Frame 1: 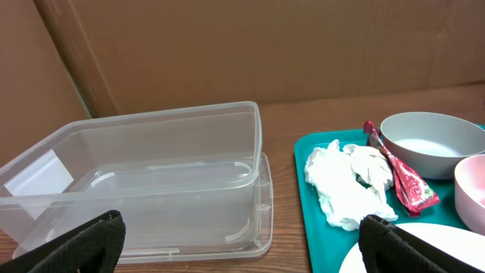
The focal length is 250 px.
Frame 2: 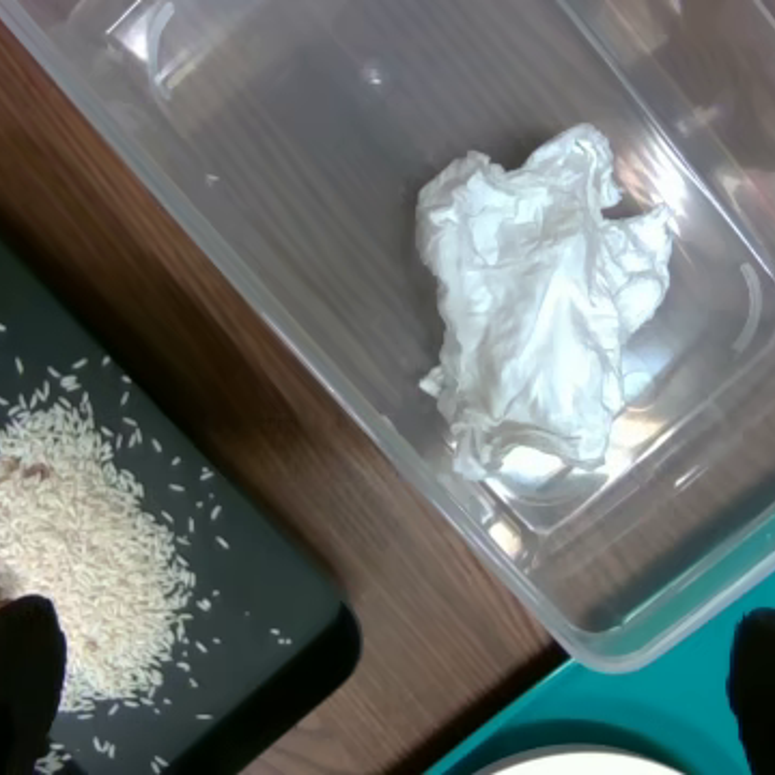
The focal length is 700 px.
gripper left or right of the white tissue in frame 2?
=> Left
